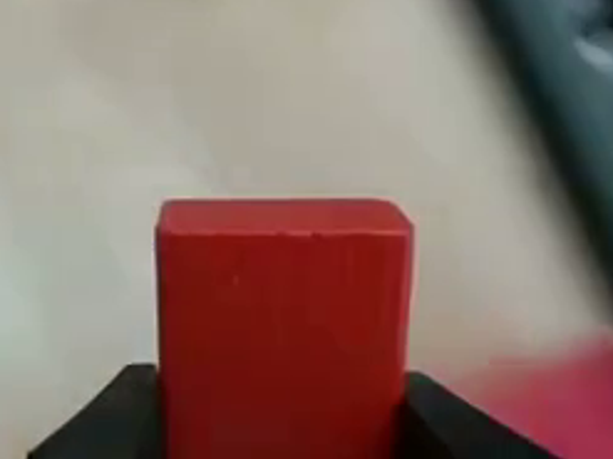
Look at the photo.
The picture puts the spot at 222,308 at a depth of 85 millimetres.
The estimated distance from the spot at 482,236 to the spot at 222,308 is 322 millimetres.
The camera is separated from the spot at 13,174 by 320 millimetres.
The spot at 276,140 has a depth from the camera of 366 millimetres.
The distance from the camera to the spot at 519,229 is 402 millimetres.
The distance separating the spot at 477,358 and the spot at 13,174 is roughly 223 millimetres.
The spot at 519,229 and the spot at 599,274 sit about 48 millimetres from each other.
